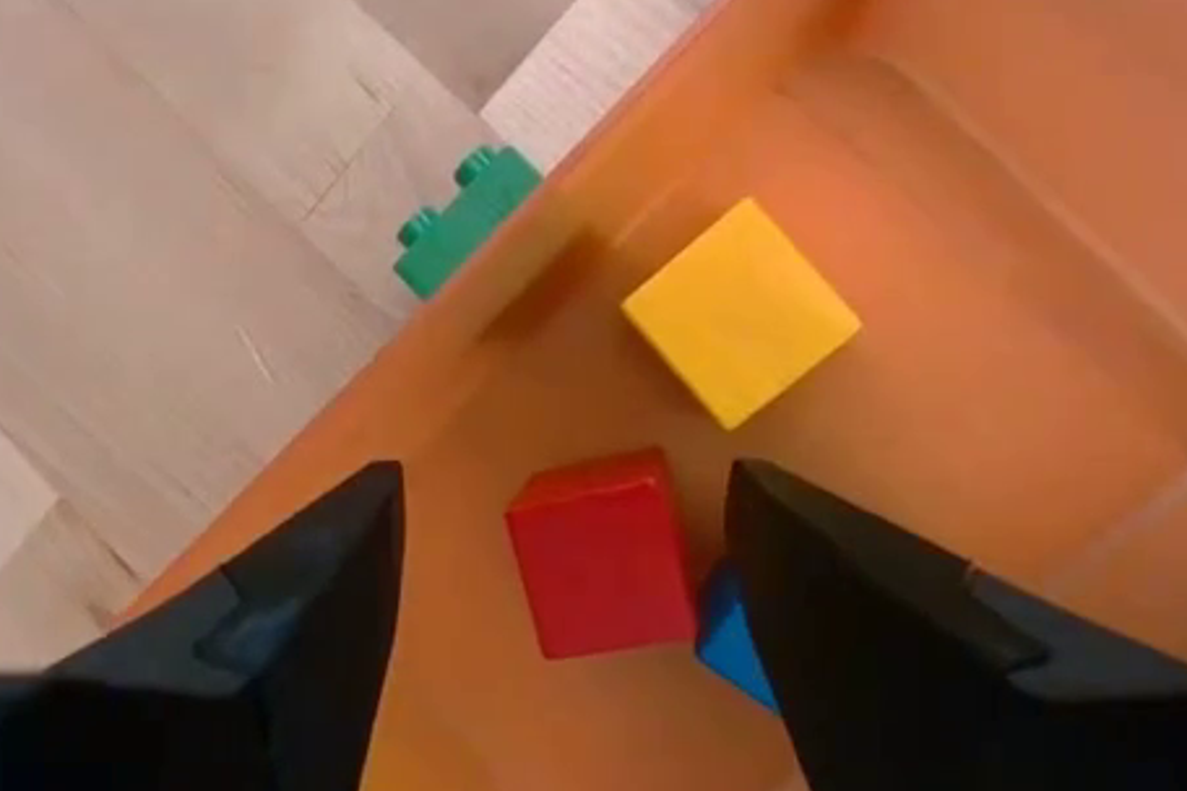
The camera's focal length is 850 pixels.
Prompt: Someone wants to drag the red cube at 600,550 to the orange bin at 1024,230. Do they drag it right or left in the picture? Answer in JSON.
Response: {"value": "right"}

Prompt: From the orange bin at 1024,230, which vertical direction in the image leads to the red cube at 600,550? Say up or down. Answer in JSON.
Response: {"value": "down"}

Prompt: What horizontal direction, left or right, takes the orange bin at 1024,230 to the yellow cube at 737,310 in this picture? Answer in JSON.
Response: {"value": "left"}

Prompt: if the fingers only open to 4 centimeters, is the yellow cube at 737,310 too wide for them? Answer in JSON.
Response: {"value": false}

